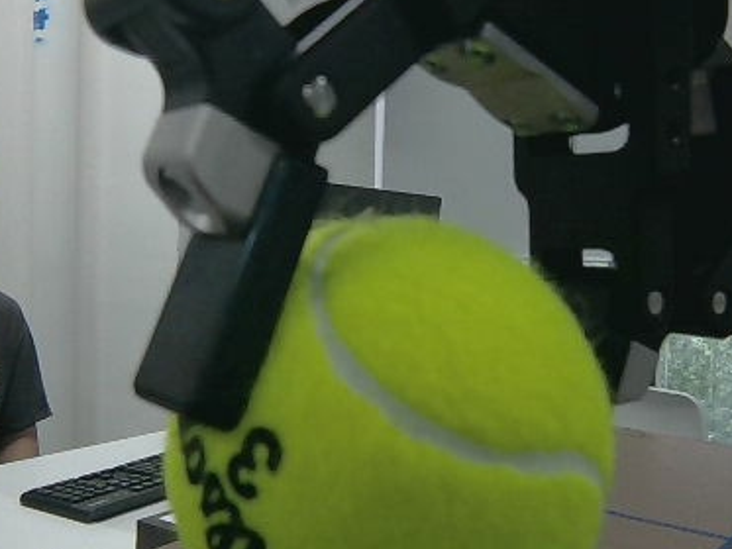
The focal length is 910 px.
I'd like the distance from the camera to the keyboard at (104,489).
roughly 50.3 inches

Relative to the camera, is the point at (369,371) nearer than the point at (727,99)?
yep

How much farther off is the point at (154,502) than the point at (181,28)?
roughly 45.8 inches

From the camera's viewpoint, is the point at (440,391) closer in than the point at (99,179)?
yep

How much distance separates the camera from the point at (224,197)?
roughly 4.7 inches

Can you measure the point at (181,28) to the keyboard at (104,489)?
roughly 49.3 inches

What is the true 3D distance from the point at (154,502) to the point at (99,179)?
roughly 57.8 inches

